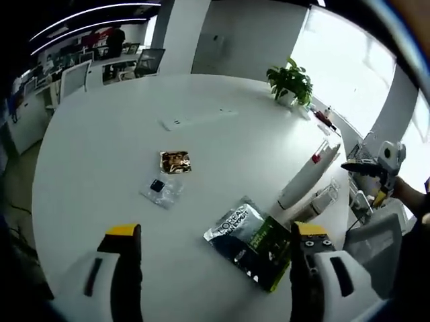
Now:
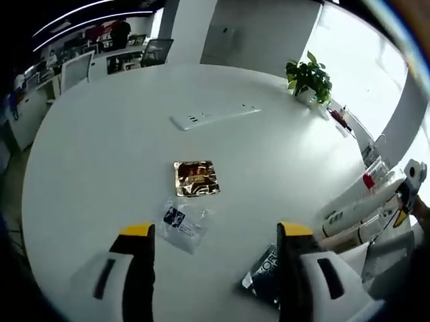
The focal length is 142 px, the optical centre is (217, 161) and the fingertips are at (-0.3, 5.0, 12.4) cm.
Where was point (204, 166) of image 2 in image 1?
[181, 154]
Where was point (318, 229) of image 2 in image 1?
[276, 203]
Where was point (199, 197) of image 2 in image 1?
[176, 174]
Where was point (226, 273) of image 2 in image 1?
[193, 228]
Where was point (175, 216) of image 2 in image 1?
[157, 185]
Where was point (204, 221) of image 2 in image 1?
[178, 189]
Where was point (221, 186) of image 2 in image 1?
[193, 168]
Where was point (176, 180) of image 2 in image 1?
[160, 163]
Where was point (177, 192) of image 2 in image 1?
[160, 170]
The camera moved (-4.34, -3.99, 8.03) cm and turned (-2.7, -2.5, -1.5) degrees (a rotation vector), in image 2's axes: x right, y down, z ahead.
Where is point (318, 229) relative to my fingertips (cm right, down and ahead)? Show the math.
Same point in image 1: (276, 203)
Lens distortion: too large to triangulate
Depth ≈ 17.0 cm
Right of the camera ≈ 16.7 cm
Down from the camera ≈ 11.4 cm
From the fingertips = (right, down, depth) - fingertips = (16.7, 11.4, 17.0) - (-0.3, 5.0, 12.4) = (17.0, 6.4, 4.6) cm
If I closed now, would that point be between the fingertips? no
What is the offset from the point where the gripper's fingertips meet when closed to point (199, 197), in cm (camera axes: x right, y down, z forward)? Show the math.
Same point in image 1: (176, 174)
Lens distortion: small
Without the rotation = (176, 174) rotated by (2.7, 2.5, 1.5) degrees = (183, 166)
Disparity in y = 166 - 197 = -31 px
Pixels from centre = 166 - 161 = 5 px
Depth = (focal length × move down - pixels from centre × move ahead) / disparity = (142 × (-3.99) - 5 × 8.03) / (-31) = (-566.58 - 40.15) / (-31) = -606.73 / (-31) = 19.6 cm
Right of the camera ≈ -2.6 cm
Down from the camera ≈ 5.2 cm
From the fingertips = (right, down, depth) - fingertips = (-2.6, 5.2, 19.6) - (-0.3, 5.0, 12.4) = (-2.3, 0.2, 7.2) cm
If I closed now, would that point be between the fingertips? no
